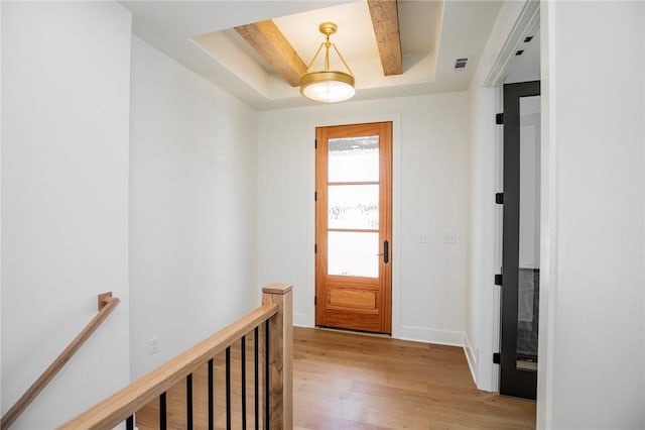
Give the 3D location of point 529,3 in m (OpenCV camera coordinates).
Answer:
(0.97, -0.99, 1.46)

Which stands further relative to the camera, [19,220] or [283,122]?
[283,122]

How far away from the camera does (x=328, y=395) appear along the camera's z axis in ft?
7.80

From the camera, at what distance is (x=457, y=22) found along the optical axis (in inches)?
81.3

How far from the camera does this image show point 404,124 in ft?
11.3

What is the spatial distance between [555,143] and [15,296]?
2344mm

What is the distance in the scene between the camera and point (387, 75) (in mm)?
3113

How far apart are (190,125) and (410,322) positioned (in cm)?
301

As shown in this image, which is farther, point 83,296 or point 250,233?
point 250,233

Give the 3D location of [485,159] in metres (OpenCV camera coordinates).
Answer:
(1.30, -0.44, 2.48)

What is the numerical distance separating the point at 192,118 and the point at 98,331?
6.18 ft

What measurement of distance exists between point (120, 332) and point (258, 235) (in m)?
2.20

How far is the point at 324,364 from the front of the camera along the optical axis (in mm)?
2844

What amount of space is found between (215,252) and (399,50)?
255cm

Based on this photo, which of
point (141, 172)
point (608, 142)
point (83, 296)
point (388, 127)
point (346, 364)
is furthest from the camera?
point (388, 127)

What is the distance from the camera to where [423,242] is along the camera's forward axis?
340 centimetres

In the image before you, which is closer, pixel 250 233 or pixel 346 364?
pixel 346 364

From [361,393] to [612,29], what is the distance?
2.50 metres

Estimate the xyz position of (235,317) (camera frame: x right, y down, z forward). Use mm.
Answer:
(-991, 1163, 3539)

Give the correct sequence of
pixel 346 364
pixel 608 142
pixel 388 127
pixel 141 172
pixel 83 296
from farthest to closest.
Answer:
1. pixel 388 127
2. pixel 346 364
3. pixel 141 172
4. pixel 83 296
5. pixel 608 142

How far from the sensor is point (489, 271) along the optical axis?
8.04ft

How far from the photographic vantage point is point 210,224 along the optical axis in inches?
123

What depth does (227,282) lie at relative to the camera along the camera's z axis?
3.39 meters
